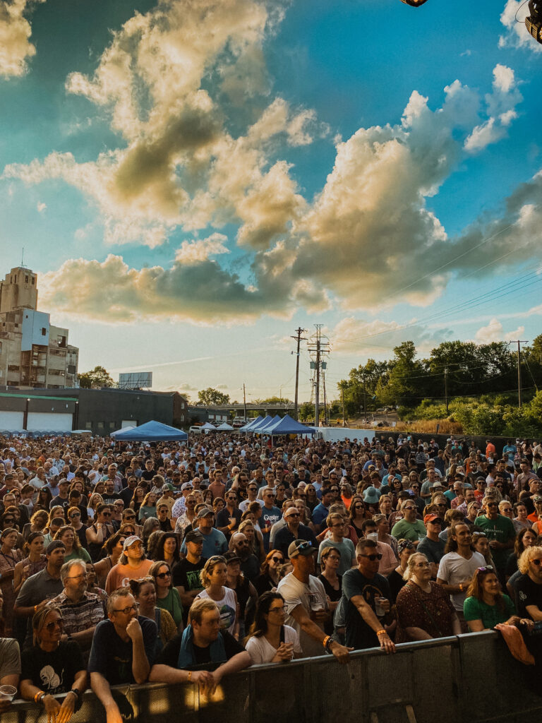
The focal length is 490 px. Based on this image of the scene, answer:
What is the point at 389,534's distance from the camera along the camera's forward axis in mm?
6305

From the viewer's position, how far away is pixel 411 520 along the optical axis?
21.7 feet

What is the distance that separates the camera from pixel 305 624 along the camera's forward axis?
366 cm

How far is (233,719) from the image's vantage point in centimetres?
299

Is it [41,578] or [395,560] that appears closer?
[41,578]

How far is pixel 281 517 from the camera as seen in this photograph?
7555mm

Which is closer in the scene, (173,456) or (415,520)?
(415,520)

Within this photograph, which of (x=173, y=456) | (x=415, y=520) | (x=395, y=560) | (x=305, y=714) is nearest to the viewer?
(x=305, y=714)

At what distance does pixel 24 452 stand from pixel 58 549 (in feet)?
50.1

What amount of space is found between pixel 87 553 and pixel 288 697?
125 inches

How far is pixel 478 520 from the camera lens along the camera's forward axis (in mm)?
6457

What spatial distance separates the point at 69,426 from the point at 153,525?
52.4 meters

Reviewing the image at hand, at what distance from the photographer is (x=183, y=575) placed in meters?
4.82

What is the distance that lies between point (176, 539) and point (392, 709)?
2761mm

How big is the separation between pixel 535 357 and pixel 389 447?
58.8 meters

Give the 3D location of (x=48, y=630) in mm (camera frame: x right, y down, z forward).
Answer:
(-1425, 1723, 3117)

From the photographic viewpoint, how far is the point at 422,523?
263 inches

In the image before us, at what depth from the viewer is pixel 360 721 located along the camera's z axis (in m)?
3.25

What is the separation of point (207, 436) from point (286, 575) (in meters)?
33.6

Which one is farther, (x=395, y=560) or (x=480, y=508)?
(x=480, y=508)

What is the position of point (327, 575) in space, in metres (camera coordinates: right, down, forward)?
(0.52, 1.99, 4.54)

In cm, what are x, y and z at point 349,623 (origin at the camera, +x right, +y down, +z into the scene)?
(62, 206, 385)

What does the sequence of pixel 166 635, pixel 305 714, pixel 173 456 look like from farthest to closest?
pixel 173 456 > pixel 166 635 > pixel 305 714
